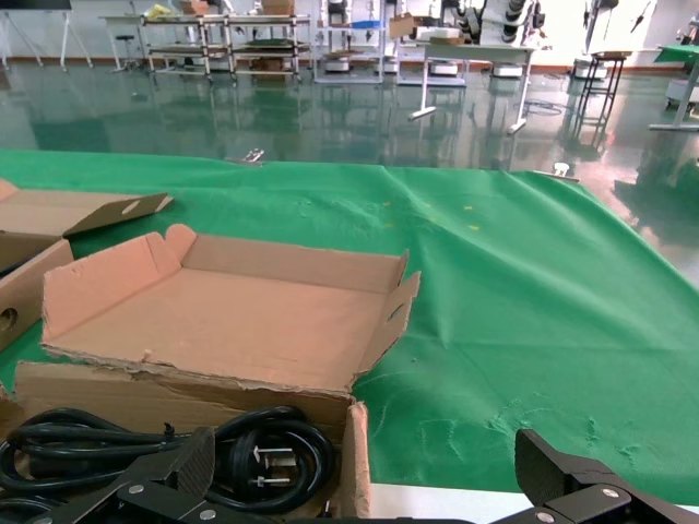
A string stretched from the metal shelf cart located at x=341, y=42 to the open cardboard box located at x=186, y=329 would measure 478.1 centimetres.
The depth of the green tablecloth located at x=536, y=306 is 39.4 centimetres.
